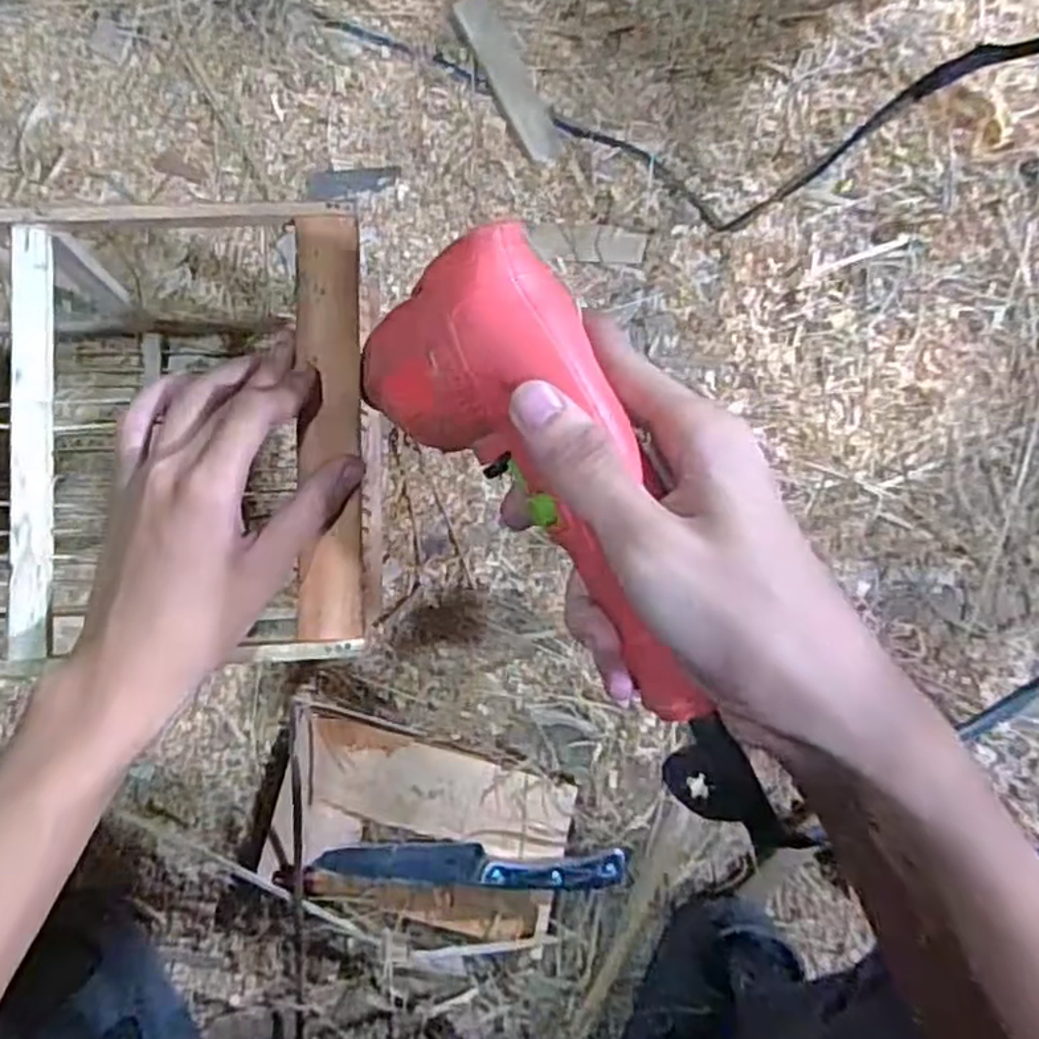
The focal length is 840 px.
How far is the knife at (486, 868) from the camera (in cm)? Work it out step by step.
Edges: (313, 860), (626, 872)
Real size across the view: about 20.8 cm
Size in pixels = sqrt((626 - 313)^2 + (872 - 860)^2) = 313 px
Distance = focal length * real size / size in pixels = 840 * 20.8 / 313 = 55.8 cm
